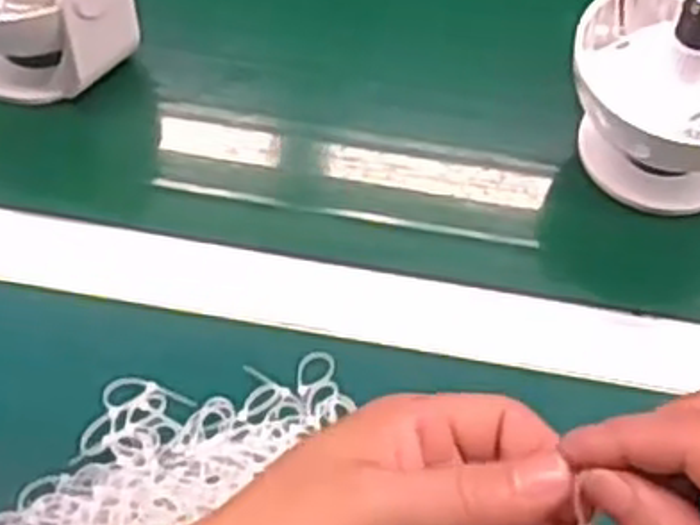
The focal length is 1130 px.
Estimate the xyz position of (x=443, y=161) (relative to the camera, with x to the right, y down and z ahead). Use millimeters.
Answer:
(53, -57, 631)

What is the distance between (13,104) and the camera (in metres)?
0.67

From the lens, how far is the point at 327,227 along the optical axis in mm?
712

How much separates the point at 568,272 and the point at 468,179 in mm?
106

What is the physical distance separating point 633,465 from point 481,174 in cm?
29.6

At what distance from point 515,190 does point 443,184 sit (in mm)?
40

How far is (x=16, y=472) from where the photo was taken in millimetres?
526

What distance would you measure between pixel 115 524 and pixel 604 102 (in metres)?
0.30

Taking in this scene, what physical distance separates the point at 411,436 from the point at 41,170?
0.40 metres

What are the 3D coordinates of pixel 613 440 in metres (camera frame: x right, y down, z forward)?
(0.083, 0.056, 0.355)

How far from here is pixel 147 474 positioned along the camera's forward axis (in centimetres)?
50.2

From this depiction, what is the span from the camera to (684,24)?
550mm

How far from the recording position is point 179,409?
1.751ft

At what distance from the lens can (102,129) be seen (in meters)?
0.71

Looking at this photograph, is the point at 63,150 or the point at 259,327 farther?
the point at 63,150

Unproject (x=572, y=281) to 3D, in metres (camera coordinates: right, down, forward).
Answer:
(0.136, 0.011, 0.686)

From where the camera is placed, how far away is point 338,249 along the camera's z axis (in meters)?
0.71

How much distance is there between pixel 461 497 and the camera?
35.1cm

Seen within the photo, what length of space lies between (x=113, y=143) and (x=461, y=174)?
0.751 feet
